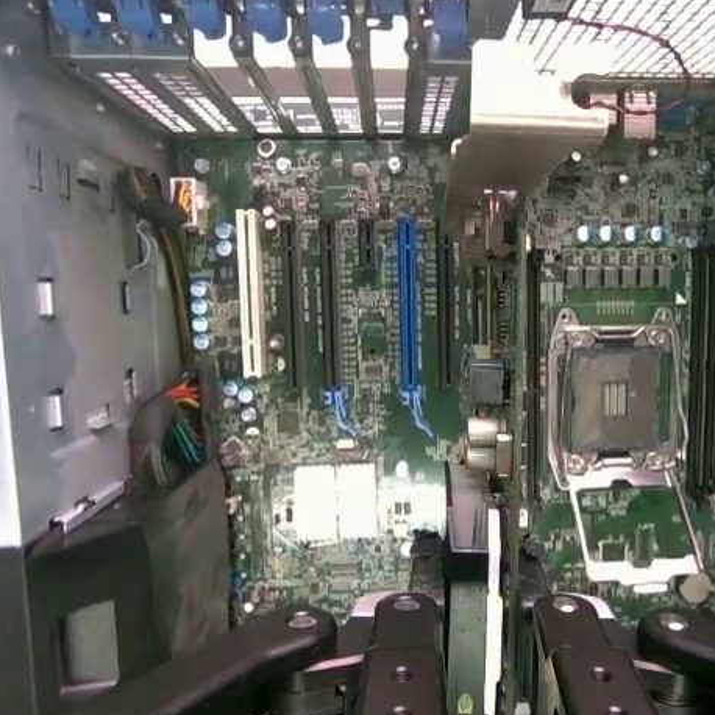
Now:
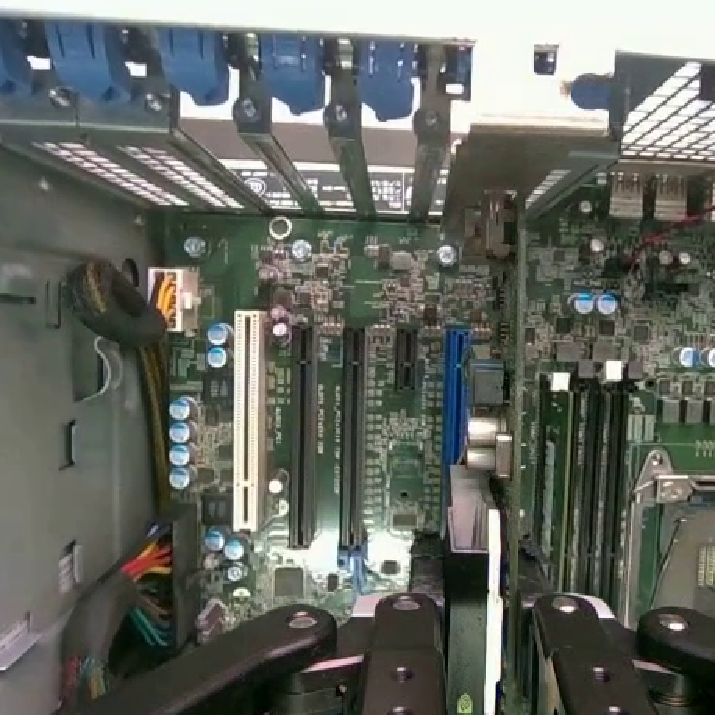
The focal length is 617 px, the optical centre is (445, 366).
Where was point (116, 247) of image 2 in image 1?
[145, 162]
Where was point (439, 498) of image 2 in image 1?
[400, 353]
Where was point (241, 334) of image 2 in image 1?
[241, 228]
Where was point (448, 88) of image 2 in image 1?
[368, 21]
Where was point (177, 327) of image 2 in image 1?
[193, 222]
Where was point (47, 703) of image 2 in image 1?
[123, 470]
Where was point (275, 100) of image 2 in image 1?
[256, 34]
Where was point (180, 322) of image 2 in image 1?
[195, 218]
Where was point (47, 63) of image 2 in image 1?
[109, 17]
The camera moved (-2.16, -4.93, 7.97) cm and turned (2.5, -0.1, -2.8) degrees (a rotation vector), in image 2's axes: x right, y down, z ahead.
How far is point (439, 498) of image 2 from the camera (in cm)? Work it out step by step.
In image 1: (400, 353)
Lens distortion: small
Without the rotation = (400, 353) rotated by (-2.5, 0.1, 2.8) degrees = (401, 378)
Disparity in y = 378 - 498 = -120 px
Pixels from centre = 378 - 366 = 12 px
Depth = (focal length * move down - pixels from centre * move ahead) / disparity = (617 * (-4.93) - 12 * 7.97) / (-120) = (-3041.81 - 95.64) / (-120) = -3137.45 / (-120) = 26.1 cm
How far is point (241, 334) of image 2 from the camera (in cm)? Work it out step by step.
In image 1: (241, 228)
Lens distortion: small
Without the rotation = (241, 228) rotated by (-2.5, 0.1, 2.8) degrees = (250, 246)
Disparity in y = 246 - 334 = -88 px
Pixels from centre = 246 - 366 = -120 px
Depth = (focal length * move down - pixels from centre * move ahead) / disparity = (617 * (-4.93) - (-120) * 7.97) / (-88) = (-3041.81 - (-956.4)) / (-88) = -2085.41 / (-88) = 23.7 cm
